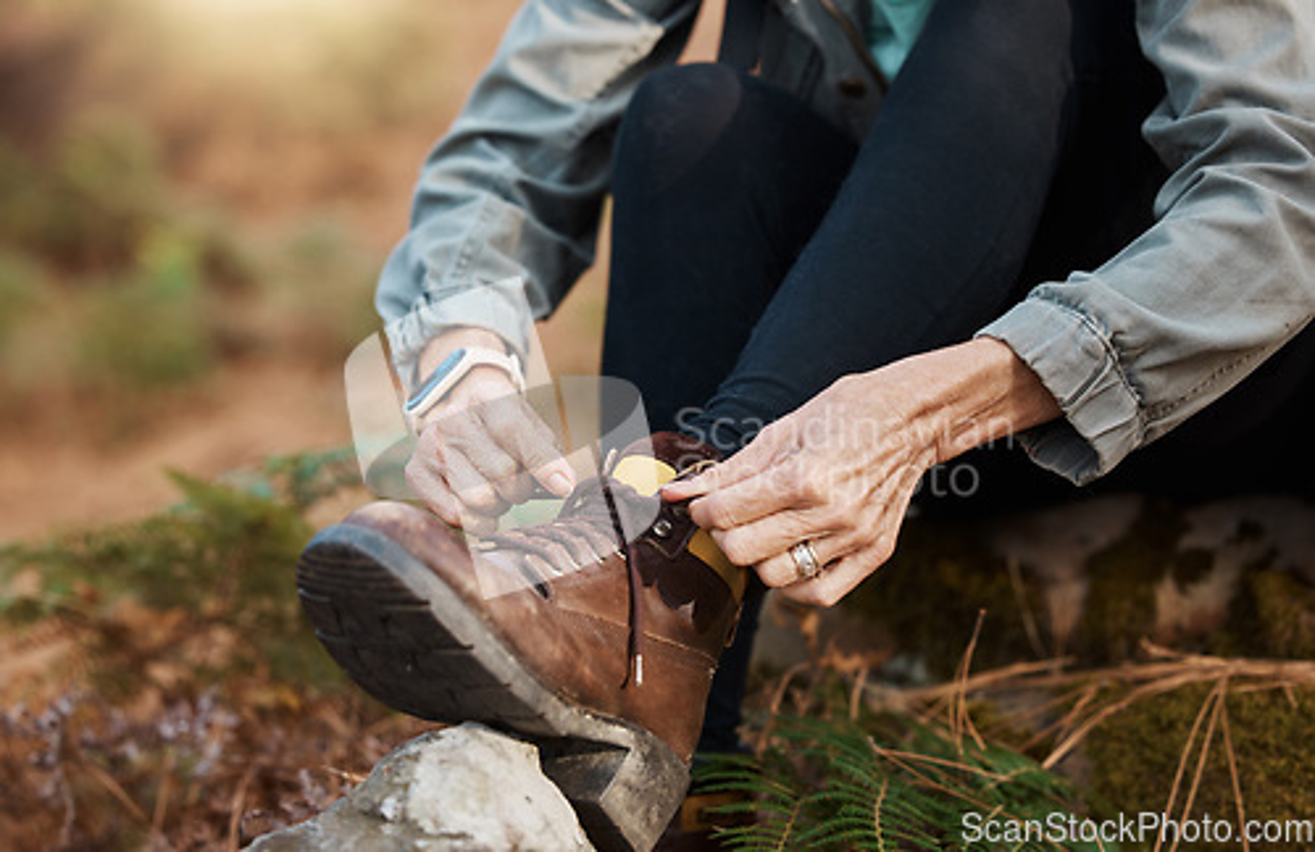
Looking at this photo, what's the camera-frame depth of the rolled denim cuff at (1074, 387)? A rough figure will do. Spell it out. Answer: Seven hundred fifty-eight millimetres.
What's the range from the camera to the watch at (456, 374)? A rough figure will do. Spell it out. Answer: Eight hundred seventy millimetres.
